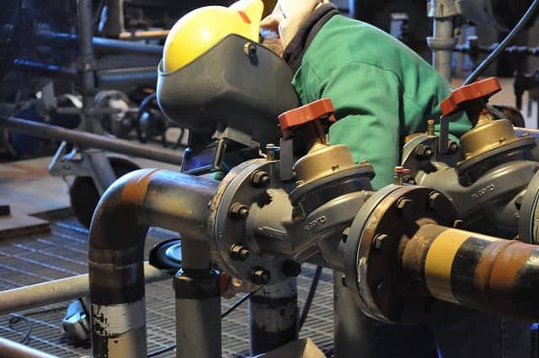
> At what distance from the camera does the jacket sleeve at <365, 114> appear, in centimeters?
278.2 centimeters
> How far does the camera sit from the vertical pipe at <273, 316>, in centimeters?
342.8 centimeters
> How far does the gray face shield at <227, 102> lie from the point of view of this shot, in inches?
113.4 inches
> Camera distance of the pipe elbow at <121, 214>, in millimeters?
2735 millimeters
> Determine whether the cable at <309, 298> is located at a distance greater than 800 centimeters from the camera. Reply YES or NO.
NO
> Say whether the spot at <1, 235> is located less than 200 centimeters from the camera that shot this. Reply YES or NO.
NO
